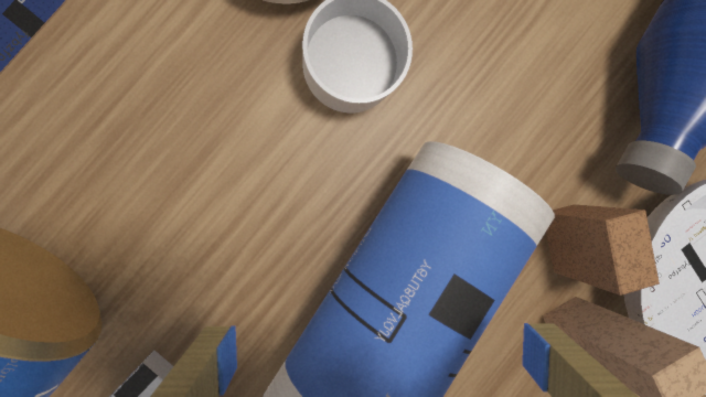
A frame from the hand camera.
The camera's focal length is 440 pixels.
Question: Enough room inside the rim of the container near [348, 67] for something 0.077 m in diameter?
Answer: No

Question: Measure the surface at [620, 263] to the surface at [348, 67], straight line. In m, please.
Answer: 0.157

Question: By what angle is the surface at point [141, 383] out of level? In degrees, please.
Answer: 0

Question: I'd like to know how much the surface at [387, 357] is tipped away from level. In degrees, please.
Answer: 13

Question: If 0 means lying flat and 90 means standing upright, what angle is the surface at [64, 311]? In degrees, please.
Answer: 90

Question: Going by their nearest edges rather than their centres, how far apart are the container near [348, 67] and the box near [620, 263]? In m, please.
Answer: 0.108

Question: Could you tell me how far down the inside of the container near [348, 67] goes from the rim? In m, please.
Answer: 0.024

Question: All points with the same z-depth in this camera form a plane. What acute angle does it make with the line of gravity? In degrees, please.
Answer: 83

